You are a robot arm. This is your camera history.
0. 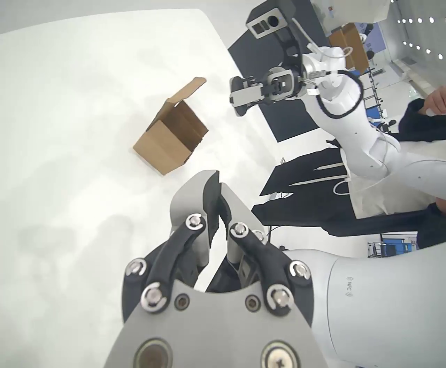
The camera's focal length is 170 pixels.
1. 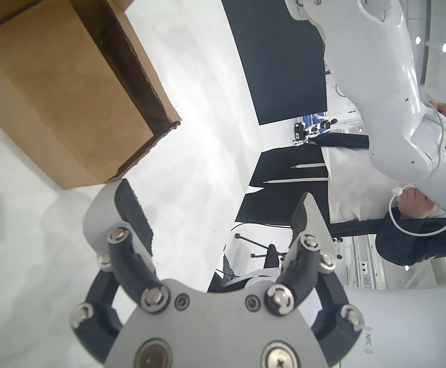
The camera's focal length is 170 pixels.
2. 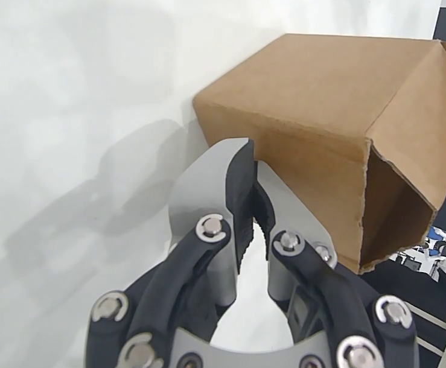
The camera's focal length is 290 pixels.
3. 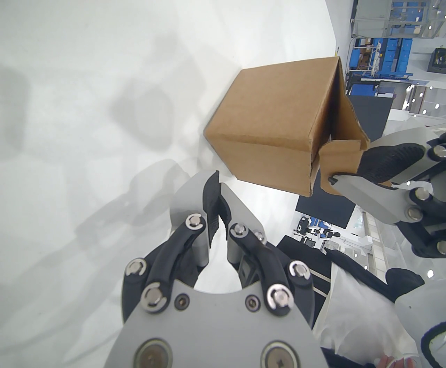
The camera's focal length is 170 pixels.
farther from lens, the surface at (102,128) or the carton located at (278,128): The carton located at (278,128).
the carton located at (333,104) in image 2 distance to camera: 0.096 m.
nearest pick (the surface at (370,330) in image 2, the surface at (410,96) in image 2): The surface at (370,330) in image 2.
